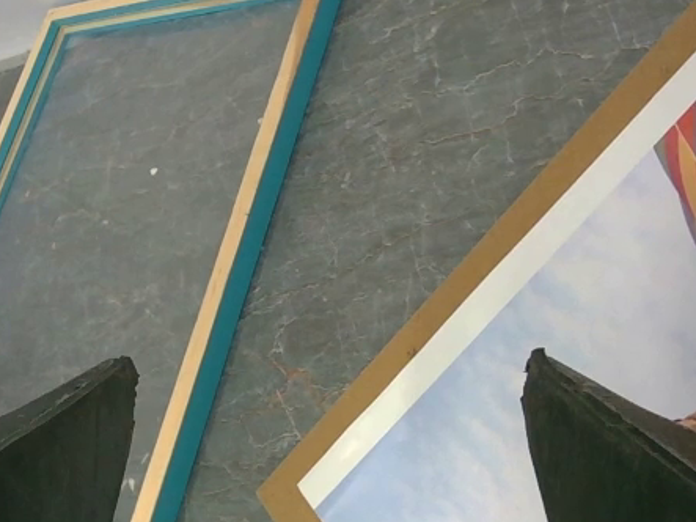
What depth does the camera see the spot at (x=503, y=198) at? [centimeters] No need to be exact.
Around 35 centimeters.
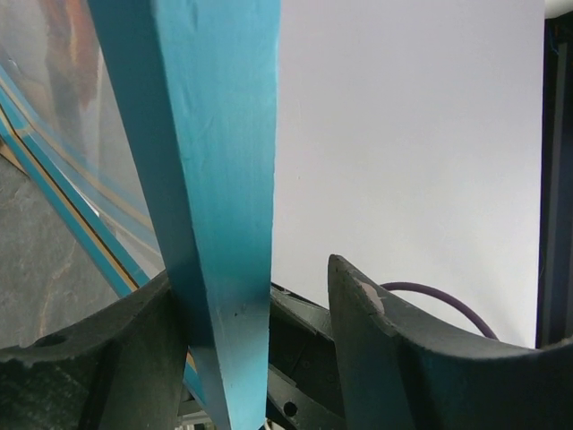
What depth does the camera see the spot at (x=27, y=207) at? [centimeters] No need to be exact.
Around 38 centimeters.
